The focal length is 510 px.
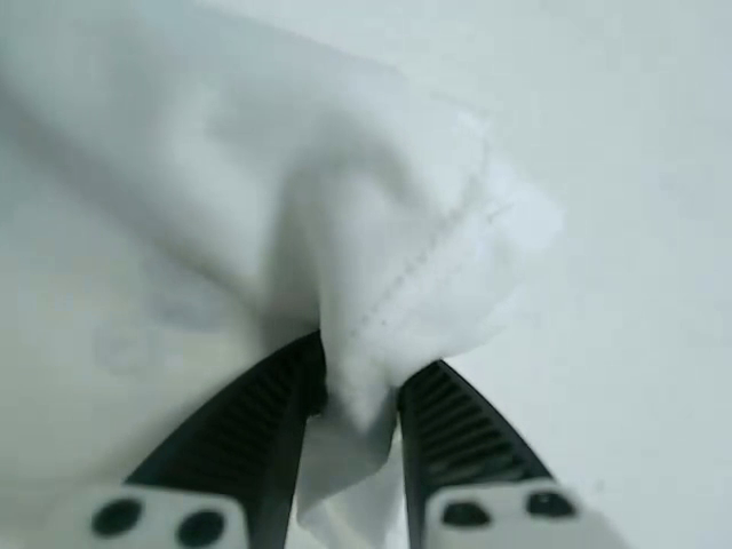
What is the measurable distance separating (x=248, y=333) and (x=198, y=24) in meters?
0.076

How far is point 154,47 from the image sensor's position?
0.120 metres

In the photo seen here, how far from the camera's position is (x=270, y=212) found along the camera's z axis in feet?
0.425

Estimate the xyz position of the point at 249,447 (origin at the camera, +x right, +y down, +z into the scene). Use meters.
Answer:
(-0.023, 0.031, 0.092)

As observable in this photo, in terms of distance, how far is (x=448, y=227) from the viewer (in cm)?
12.9

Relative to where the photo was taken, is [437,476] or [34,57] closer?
[437,476]

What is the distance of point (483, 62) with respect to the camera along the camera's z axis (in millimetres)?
148

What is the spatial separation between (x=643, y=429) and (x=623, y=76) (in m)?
0.116

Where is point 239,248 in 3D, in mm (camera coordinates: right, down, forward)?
(-34, -6, 128)

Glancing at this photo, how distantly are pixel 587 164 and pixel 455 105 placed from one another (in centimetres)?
4.7

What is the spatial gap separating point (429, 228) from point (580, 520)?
7.5cm

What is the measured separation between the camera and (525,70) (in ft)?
0.498

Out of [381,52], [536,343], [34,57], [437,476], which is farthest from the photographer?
[536,343]

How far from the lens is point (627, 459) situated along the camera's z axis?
17.4 cm

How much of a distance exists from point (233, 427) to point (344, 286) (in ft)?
0.143

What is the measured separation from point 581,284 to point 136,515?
0.448ft

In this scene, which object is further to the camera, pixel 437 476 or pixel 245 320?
pixel 245 320

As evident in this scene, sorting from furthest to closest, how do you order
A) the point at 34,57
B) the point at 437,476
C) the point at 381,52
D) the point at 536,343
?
the point at 536,343 > the point at 381,52 > the point at 34,57 > the point at 437,476

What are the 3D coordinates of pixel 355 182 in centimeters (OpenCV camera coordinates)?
(-0.6, -2.3, 12.9)

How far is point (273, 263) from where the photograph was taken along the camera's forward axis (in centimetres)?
13.1

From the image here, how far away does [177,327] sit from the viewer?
0.420ft

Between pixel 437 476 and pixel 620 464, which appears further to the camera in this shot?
pixel 620 464

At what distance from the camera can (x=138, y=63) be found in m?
0.119
